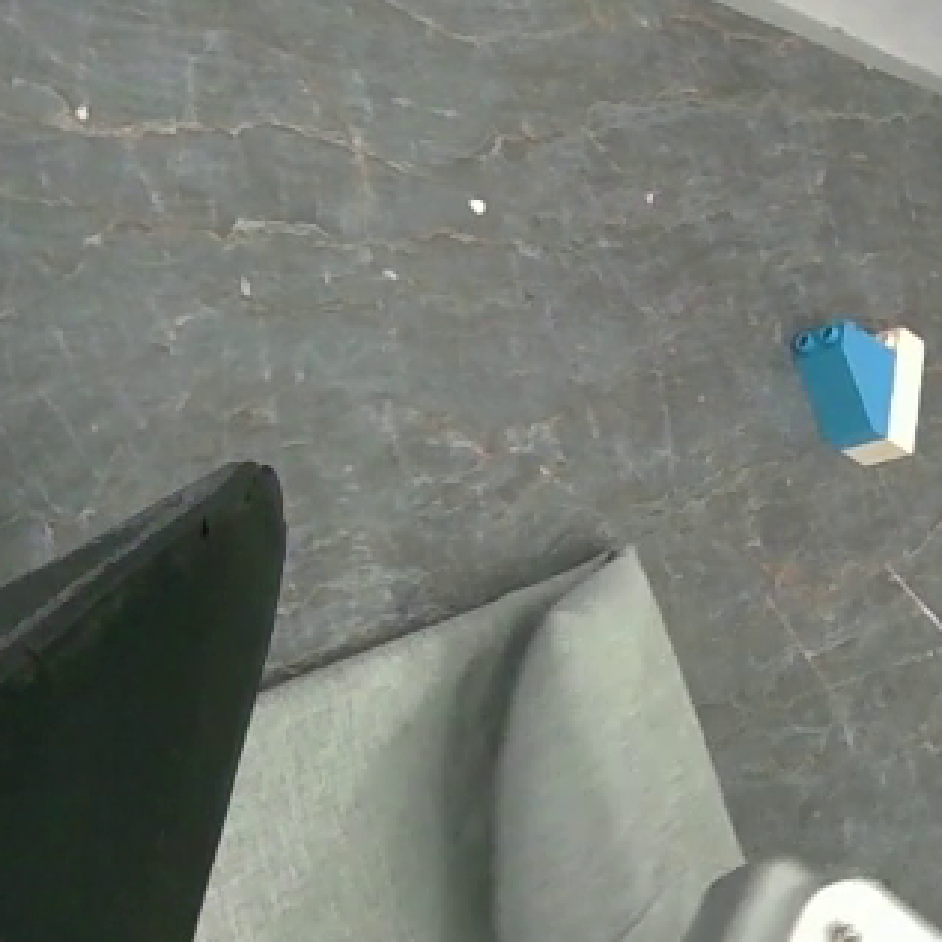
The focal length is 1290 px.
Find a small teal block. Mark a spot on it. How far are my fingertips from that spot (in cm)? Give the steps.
Where the fingertips would meet: pixel (644, 484), depth ~ 14.9 cm
Small teal block: pixel (848, 365), depth ~ 61.8 cm
Forward = object depth - fingertip depth = 61.8 - 14.9 = 46.9 cm
Right of the fingertips ~ 9.1 cm
Down from the fingertips ~ 0.2 cm
Total distance = sqrt(forward**2 + right**2 + down**2) = sqrt(46.9**2 + 9.1**2 + 0.2**2) = 47.8 cm
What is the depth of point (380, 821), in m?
0.433
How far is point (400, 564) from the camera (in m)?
0.465
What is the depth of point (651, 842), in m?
0.452
